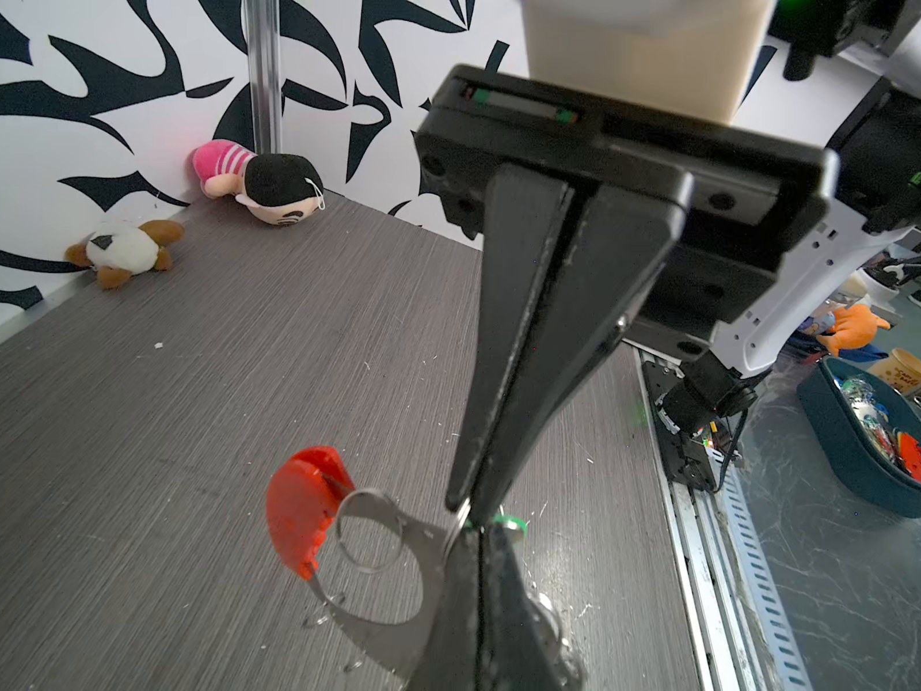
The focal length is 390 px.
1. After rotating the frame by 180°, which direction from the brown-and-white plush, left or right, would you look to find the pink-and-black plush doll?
left
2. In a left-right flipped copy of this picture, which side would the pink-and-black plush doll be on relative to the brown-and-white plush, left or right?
left
